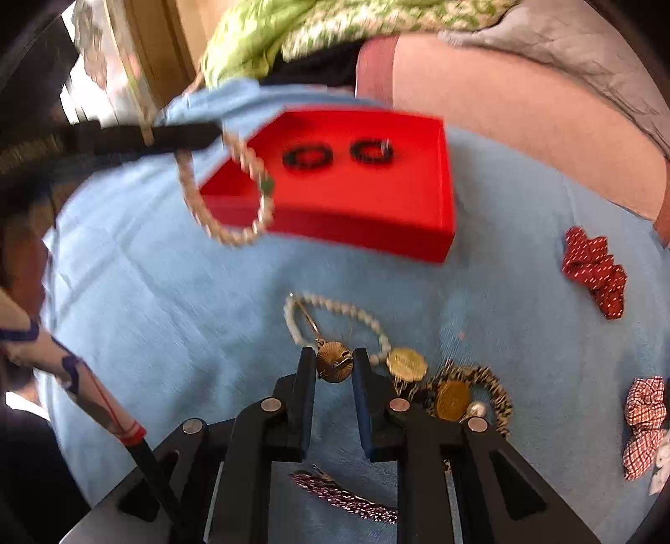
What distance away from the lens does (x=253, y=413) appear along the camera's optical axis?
0.072 m

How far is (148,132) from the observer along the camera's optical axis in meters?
0.078

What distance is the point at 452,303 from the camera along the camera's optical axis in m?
0.165

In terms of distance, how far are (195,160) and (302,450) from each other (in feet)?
1.318

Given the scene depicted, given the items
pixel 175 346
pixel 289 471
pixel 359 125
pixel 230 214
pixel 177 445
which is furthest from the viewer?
pixel 359 125

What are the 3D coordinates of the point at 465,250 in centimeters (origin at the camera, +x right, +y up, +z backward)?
(11.0, 3.1, -18.9)

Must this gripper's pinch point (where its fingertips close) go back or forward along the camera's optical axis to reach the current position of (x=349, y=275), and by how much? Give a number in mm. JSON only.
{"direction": "forward", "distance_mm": 56}

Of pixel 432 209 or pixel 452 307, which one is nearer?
pixel 452 307

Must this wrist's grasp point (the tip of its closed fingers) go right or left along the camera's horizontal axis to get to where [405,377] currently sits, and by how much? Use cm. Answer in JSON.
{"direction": "right", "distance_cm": 4.1}

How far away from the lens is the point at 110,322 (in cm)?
17.9

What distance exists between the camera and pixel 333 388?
0.143 meters

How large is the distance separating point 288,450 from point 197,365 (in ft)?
0.397

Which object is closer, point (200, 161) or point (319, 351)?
point (319, 351)

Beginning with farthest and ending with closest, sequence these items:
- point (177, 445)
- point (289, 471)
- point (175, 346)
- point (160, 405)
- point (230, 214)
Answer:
point (230, 214) → point (175, 346) → point (160, 405) → point (289, 471) → point (177, 445)

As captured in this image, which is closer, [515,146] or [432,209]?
[432,209]

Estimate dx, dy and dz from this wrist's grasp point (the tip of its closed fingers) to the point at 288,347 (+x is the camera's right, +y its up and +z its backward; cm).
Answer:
(-2.8, -0.1, -3.0)

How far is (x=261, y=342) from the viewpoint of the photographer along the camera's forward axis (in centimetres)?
16.2

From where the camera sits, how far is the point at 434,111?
0.360 metres

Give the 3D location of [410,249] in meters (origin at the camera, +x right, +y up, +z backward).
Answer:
(0.058, 0.029, -0.181)

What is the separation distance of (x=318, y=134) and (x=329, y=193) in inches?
5.64

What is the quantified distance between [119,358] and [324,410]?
0.582 feet

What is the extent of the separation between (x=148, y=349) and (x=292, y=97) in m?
0.487

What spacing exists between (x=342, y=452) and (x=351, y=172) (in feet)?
0.825

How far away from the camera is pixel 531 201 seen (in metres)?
0.219

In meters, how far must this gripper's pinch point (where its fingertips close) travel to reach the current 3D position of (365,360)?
0.026

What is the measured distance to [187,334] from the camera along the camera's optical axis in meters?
0.168

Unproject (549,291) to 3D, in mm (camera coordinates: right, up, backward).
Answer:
(184, -3, -159)
